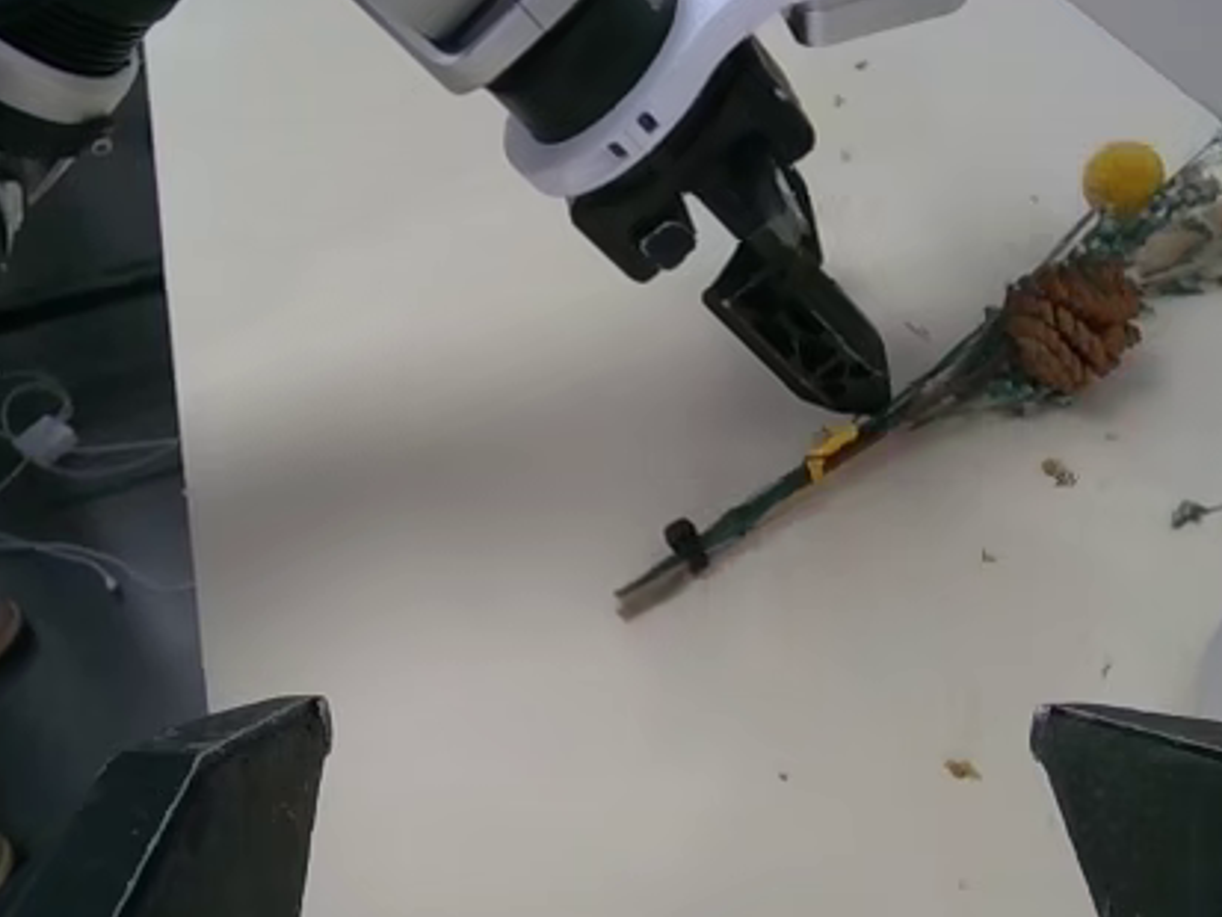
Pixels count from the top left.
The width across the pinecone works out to 41 millimeters.
